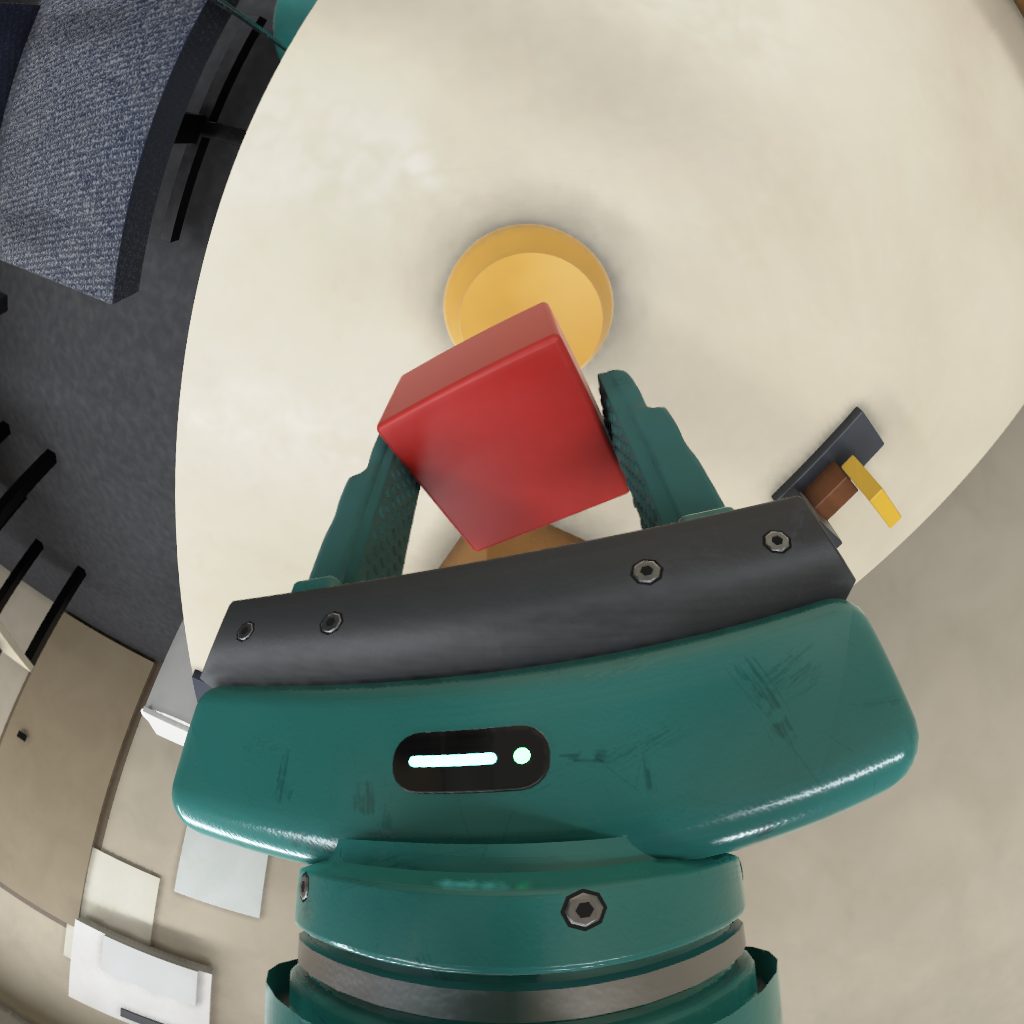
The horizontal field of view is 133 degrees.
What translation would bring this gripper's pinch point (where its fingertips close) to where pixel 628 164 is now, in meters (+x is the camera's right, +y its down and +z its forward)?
(0.082, -0.206, 0.079)

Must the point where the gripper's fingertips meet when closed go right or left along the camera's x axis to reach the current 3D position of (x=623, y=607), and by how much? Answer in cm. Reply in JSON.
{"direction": "right", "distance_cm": 1.7}

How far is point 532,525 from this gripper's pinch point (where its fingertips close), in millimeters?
38

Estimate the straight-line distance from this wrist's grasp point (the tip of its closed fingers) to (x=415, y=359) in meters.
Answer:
0.21

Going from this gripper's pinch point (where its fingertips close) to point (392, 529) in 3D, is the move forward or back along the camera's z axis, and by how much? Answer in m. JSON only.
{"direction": "back", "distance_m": 0.030}

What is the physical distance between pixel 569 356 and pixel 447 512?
65 millimetres

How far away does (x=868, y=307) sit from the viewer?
0.908ft

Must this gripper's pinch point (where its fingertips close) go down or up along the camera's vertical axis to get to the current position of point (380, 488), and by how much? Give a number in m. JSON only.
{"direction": "down", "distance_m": 0.026}

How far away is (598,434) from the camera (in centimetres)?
12.6

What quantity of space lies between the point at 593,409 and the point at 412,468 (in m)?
0.06

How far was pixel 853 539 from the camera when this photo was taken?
47.2cm

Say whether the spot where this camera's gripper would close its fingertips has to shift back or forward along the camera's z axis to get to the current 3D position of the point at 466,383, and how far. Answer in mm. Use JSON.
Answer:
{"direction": "back", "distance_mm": 34}

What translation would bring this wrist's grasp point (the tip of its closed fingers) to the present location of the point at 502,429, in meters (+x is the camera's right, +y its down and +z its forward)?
(-0.001, 0.008, -0.024)

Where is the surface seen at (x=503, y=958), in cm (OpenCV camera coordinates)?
(-0.1, 3.7, 2.3)

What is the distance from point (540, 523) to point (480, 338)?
2.57 inches

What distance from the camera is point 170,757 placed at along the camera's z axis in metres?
1.92

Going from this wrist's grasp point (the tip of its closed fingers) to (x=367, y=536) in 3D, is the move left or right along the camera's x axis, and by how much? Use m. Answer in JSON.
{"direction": "left", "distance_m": 0.033}

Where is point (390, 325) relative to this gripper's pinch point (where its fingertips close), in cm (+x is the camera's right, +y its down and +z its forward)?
(-9.1, -11.1, 15.8)

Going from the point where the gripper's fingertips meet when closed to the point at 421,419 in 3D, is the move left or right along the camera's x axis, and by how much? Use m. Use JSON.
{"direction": "left", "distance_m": 0.024}

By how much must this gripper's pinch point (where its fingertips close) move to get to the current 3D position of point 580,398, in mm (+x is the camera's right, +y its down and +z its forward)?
(21, 0, -31)
